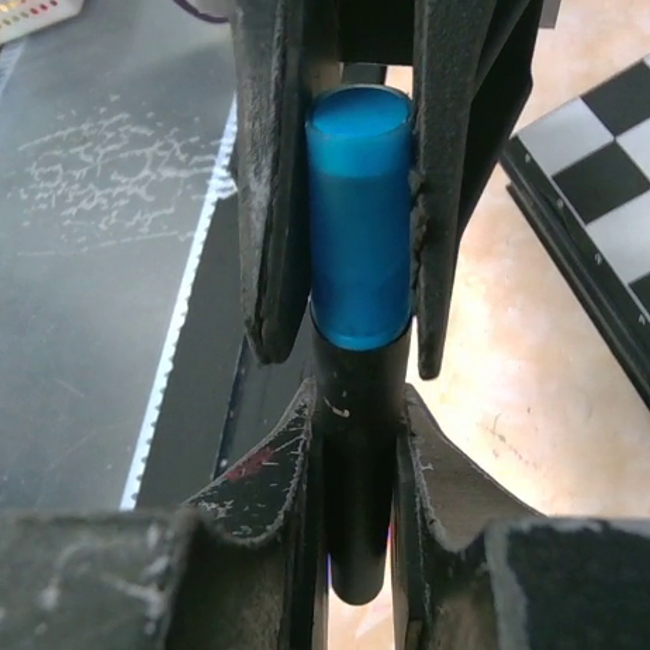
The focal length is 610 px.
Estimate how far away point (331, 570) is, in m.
0.13
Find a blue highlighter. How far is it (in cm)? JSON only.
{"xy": [360, 116], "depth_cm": 7.7}
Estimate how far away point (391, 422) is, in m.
0.11
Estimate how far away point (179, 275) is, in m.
0.43
